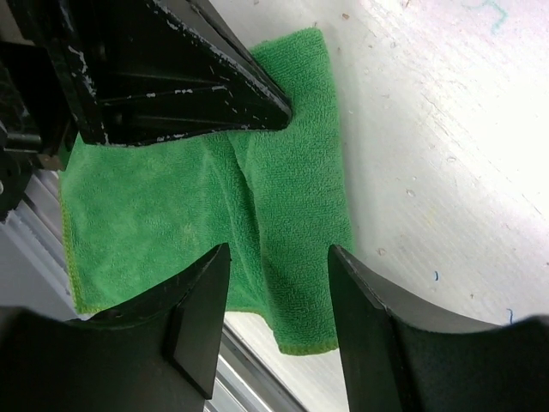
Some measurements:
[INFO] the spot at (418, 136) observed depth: 167 mm.
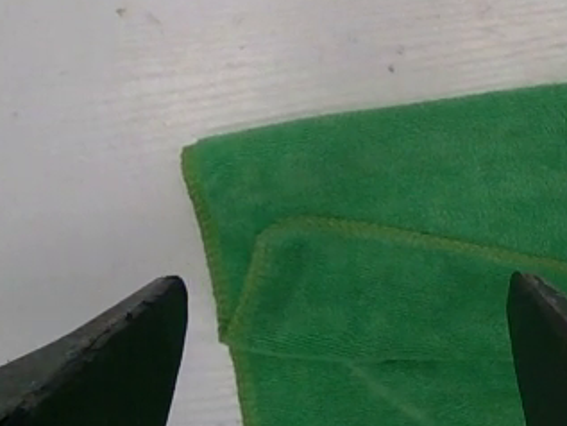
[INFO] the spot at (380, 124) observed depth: 249 mm.
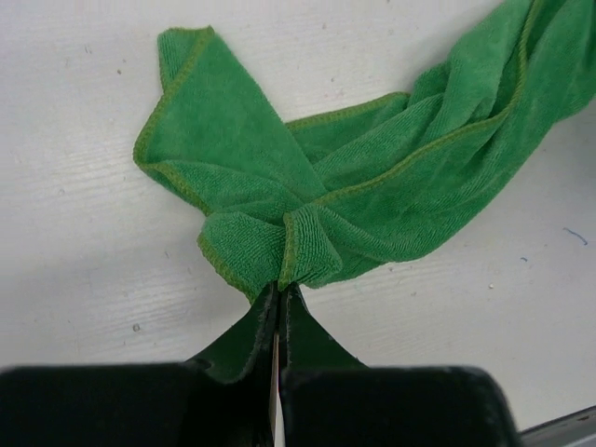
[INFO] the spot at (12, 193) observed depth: 192 mm.
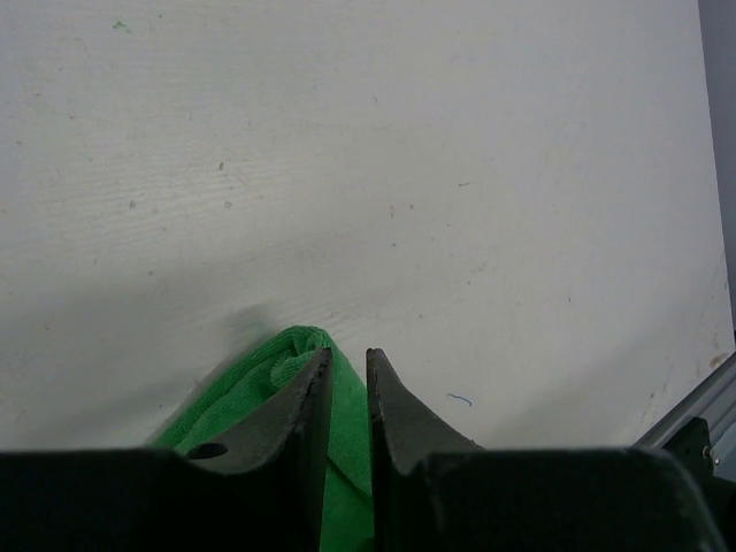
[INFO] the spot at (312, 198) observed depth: 242 mm.
